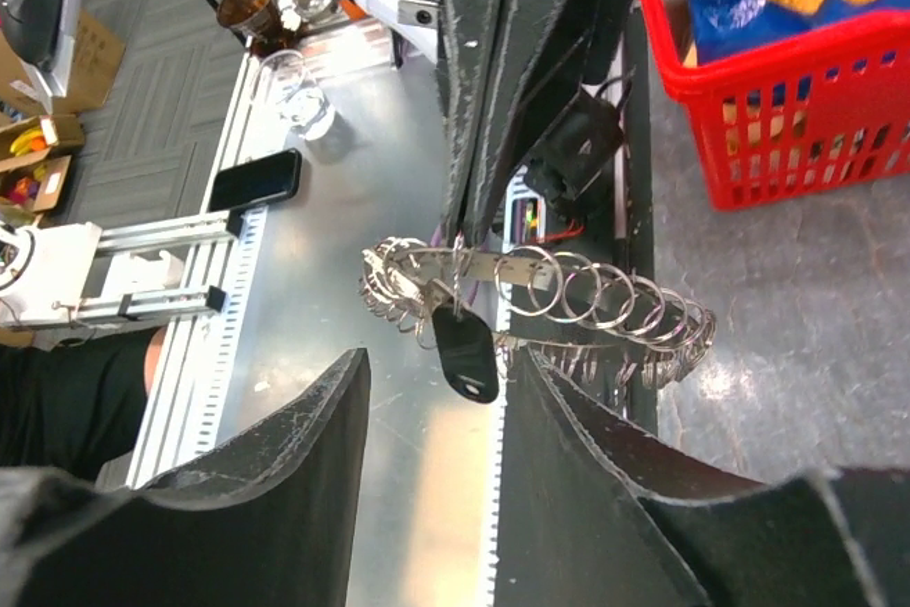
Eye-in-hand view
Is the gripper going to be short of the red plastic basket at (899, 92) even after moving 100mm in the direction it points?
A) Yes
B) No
A
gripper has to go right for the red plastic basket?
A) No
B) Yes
B
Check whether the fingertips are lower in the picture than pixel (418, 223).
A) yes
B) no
A
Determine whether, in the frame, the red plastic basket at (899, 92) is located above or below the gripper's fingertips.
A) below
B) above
B
